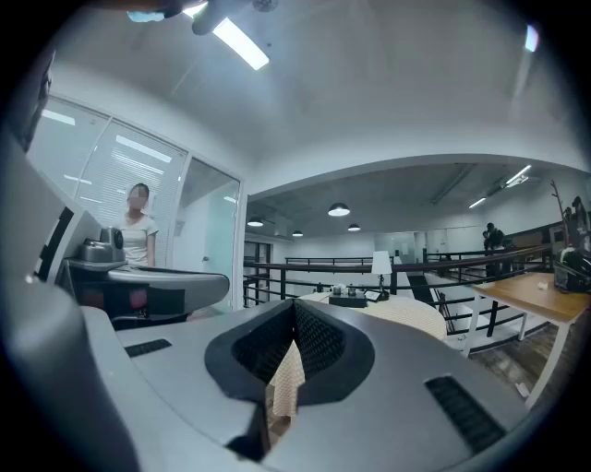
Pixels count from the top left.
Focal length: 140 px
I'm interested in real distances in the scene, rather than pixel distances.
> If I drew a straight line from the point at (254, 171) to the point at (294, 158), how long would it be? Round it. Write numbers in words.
Three feet.
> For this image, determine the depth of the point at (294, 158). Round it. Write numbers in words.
Six feet.
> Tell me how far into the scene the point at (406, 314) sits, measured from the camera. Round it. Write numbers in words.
Two feet.
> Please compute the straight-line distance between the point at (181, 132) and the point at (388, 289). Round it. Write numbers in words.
Ten feet.
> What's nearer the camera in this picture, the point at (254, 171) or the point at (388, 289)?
The point at (388, 289).
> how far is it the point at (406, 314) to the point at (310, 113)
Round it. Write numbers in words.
Nine feet.
